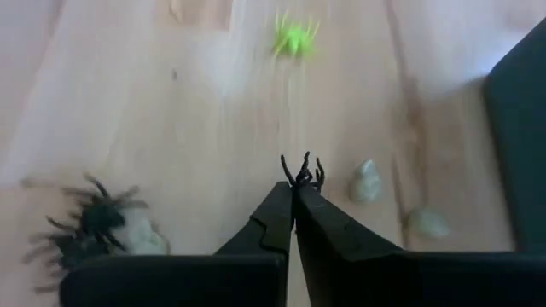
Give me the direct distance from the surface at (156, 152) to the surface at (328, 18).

12.5 centimeters

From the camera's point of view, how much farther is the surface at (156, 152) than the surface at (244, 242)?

6.0 centimeters

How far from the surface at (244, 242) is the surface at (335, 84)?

11.2 centimeters

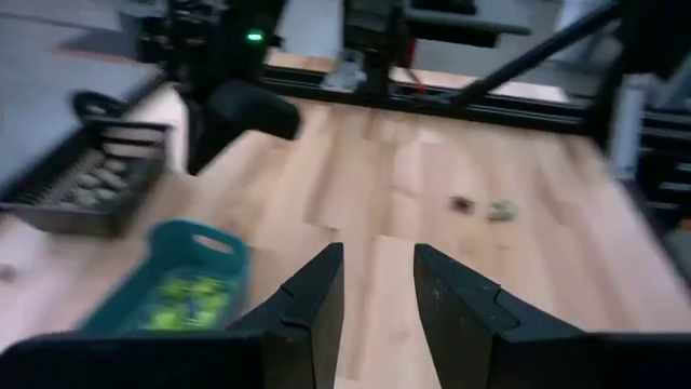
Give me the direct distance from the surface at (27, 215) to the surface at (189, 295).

17.8 centimeters

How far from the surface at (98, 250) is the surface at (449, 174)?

41.4 centimeters

